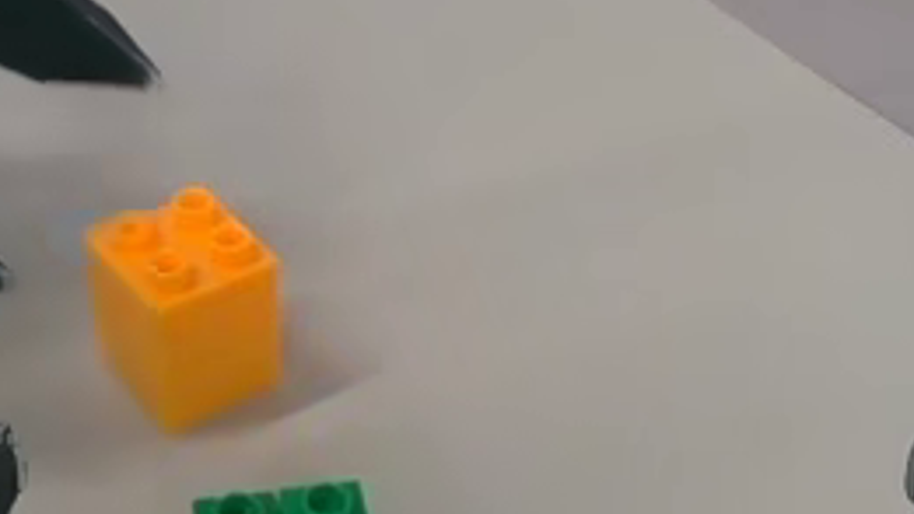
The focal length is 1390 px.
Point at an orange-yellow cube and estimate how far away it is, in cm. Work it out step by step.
Location: (183, 277)
Opposite edges: (153, 213), (230, 408)
Apparent span = √((230 - 153)² + (408 - 213)²) = 210 px
Real span ≈ 4.7 cm
Depth = focal length · real span / apparent span = 1390 · 4.7 / 210 = 31.1 cm
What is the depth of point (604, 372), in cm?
32.4
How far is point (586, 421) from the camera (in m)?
0.312
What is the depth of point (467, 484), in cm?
29.8
